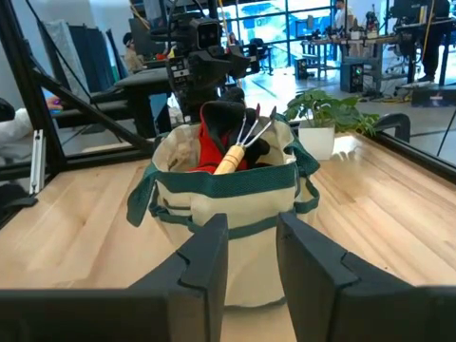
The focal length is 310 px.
The wooden-handled hand rake at (238,150) is at a depth of 32.7 centimeters.
